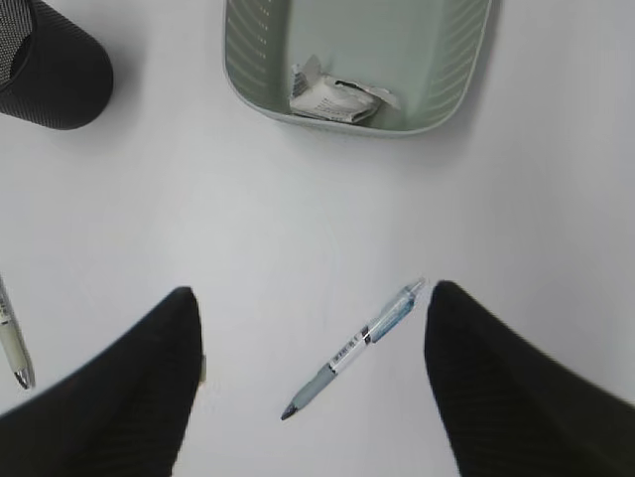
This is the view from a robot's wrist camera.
Which direction, right or left, would you tug the basket near [415, 49] to get it nearer the middle of the image?
=> left
Which way does the basket near [415, 49] travel if it's shoved inward, toward the photo's middle, right or left?
=> left
